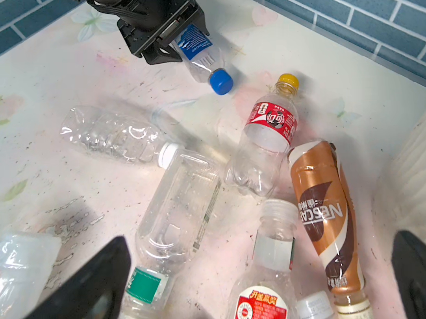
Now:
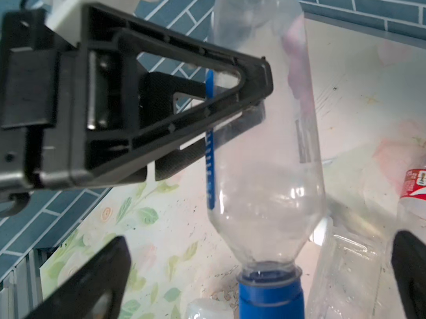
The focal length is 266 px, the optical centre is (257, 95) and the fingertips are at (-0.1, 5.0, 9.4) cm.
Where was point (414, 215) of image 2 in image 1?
[255, 145]
